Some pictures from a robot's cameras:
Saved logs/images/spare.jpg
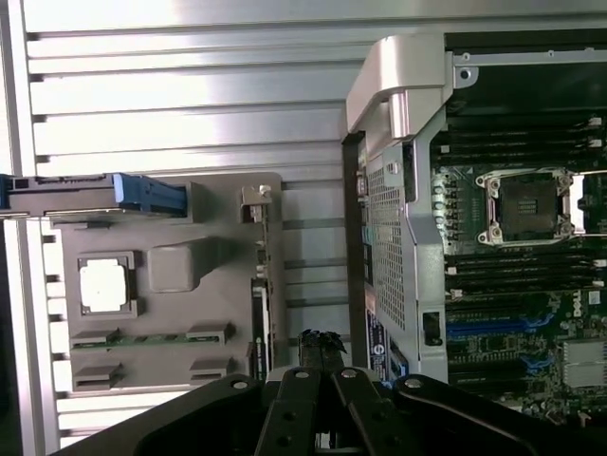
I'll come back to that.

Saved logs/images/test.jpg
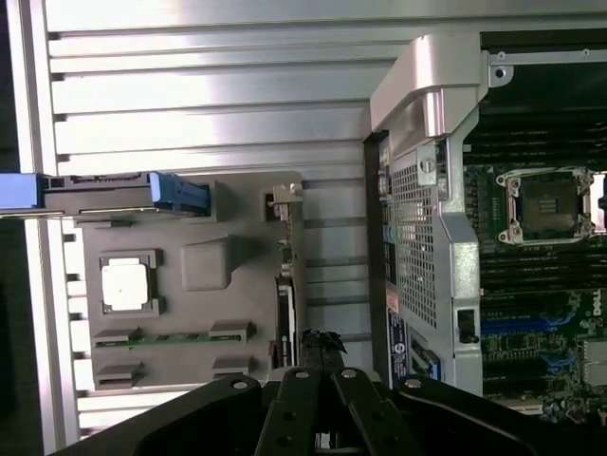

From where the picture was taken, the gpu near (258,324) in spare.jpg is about 29.9 cm away.
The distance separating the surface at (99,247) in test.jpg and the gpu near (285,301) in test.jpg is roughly 20.0 cm.
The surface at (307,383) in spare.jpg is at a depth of 10.2 cm.
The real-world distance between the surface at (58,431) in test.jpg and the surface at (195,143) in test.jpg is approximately 32.3 cm.
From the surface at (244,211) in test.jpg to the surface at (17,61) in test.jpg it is 26.5 cm.
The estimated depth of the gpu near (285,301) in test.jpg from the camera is 29.9 cm.
